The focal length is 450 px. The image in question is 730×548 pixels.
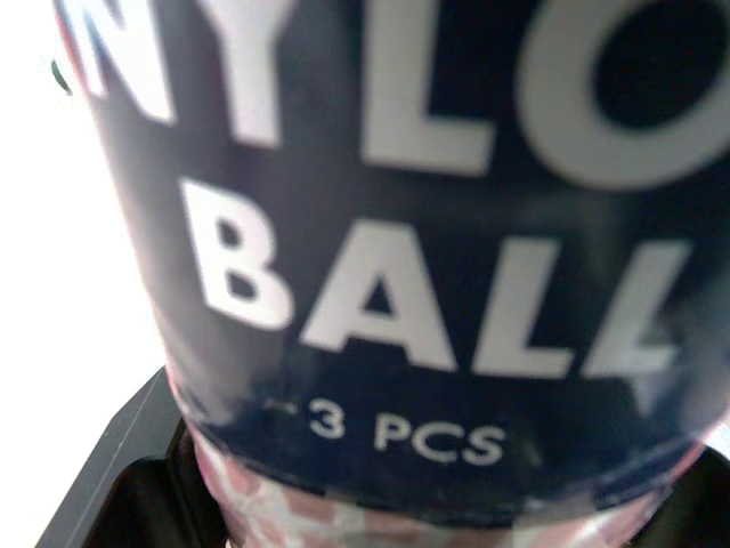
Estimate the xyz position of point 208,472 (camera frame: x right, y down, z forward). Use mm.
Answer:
(-22, 28, 62)

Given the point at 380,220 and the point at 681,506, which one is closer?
the point at 380,220

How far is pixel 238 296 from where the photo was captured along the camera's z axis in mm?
47

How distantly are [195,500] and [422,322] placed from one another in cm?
4.7

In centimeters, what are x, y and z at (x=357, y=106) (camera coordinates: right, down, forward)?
(-0.1, -1.3, 3.5)

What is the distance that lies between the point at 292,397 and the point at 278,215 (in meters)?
0.022

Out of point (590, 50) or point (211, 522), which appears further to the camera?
point (211, 522)

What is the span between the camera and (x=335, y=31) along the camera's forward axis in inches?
1.31

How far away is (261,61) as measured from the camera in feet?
0.116

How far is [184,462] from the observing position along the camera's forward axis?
62 mm

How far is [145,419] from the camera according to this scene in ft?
0.208

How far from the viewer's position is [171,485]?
61 millimetres

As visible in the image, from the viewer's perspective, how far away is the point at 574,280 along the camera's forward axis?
40 millimetres

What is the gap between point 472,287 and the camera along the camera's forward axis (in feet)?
0.135

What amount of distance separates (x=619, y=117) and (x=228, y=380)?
0.048 meters

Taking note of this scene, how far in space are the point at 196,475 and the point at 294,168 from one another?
0.164 ft

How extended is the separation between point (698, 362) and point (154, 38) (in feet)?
0.200

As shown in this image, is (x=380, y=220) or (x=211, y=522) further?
(x=211, y=522)

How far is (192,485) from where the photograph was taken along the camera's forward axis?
0.209ft

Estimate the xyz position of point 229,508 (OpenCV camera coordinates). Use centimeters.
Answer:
(-1.9, 3.3, 6.3)
